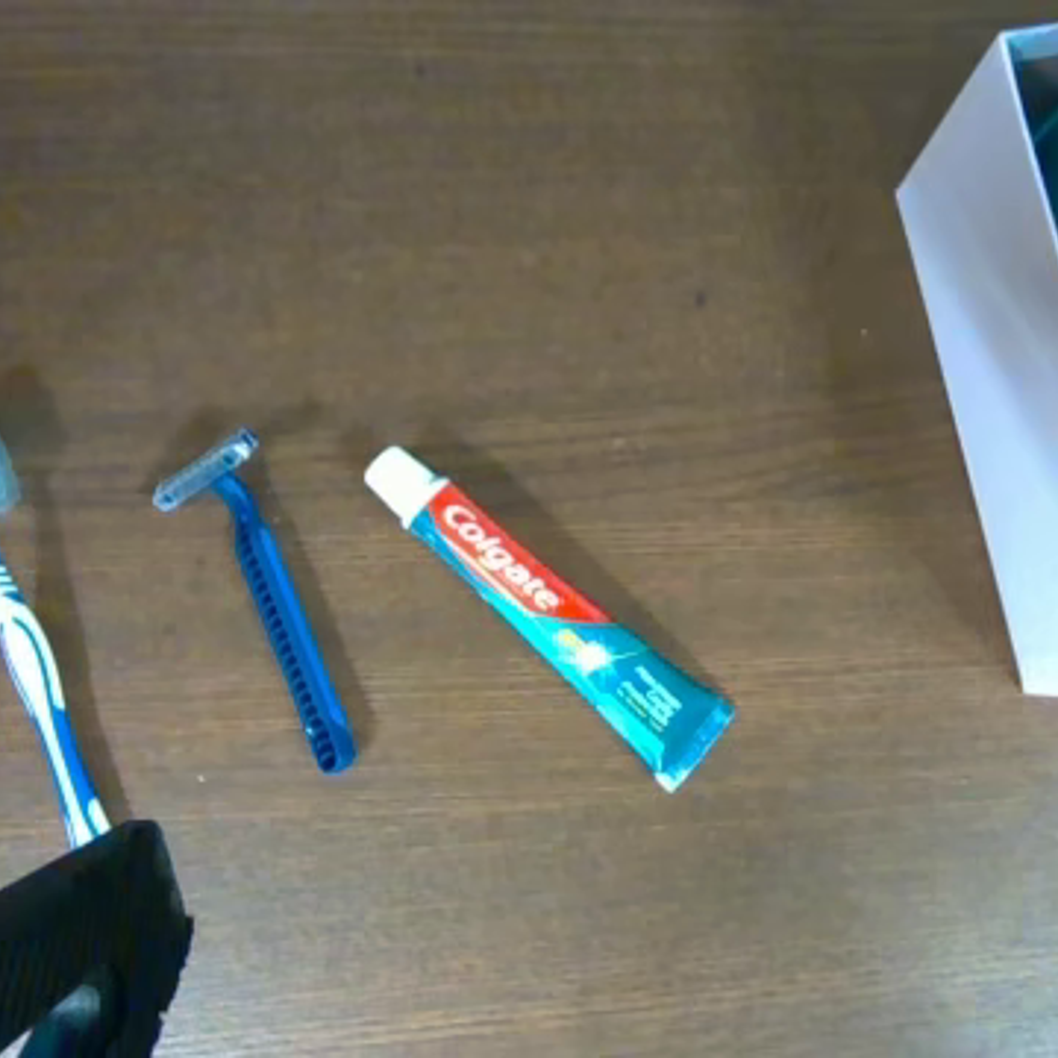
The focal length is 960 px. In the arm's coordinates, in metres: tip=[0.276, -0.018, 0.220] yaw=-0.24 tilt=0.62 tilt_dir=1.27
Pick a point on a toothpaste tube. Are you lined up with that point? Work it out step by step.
Toothpaste tube: at (656, 706)
Spot straight below the gripper: (616, 741)
Gap right in the picture ≈ 0.013 m
Gap up in the picture ≈ 0.011 m
Picture right, in the arm's axes = (cos(yaw), sin(yaw)) = (cos(-0.24), sin(-0.24)) = (0.971, -0.238)
Picture up, in the arm's axes = (-sin(yaw), cos(yaw)) = (0.238, 0.971)
Move = gap right × picture right + gap up × picture up = 0.013 × (0.971, -0.238) + 0.011 × (0.238, 0.971) = (0.015, 0.008) m
New position = tip + move = (0.276, -0.018) + (0.015, 0.008) = (0.291, -0.010) m
Length of the move = √(0.015² + 0.008²) = 0.017 m
Lined up (within 0.02 m)? 0.017 < 0.02, so yes
